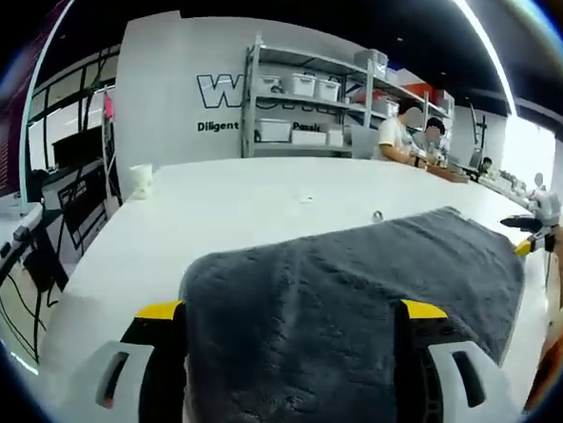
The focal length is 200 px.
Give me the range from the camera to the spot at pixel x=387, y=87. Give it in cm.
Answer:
From the viewpoint of this photo, the spot at pixel x=387, y=87 is 238.2 centimeters away.
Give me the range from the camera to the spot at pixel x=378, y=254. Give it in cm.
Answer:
From the viewpoint of this photo, the spot at pixel x=378, y=254 is 26.6 centimeters away.
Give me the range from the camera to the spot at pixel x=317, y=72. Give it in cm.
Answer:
From the viewpoint of this photo, the spot at pixel x=317, y=72 is 242.4 centimeters away.
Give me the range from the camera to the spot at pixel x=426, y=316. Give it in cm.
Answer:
From the viewpoint of this photo, the spot at pixel x=426, y=316 is 7.3 centimeters away.
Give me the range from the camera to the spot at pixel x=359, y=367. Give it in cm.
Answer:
From the viewpoint of this photo, the spot at pixel x=359, y=367 is 11.7 centimeters away.
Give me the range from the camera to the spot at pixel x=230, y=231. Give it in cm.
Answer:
From the viewpoint of this photo, the spot at pixel x=230, y=231 is 32.3 centimeters away.
